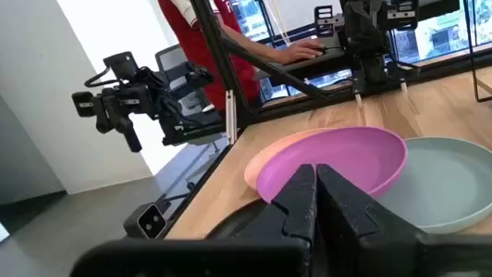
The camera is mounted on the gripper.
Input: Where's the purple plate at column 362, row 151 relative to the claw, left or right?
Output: right
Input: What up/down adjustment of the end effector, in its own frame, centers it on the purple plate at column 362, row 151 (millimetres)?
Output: down by 117
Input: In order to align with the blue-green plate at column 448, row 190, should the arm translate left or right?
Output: right
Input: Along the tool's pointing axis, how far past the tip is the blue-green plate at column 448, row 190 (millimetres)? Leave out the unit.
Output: 202
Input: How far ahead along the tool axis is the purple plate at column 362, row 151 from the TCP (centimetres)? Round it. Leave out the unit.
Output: 26
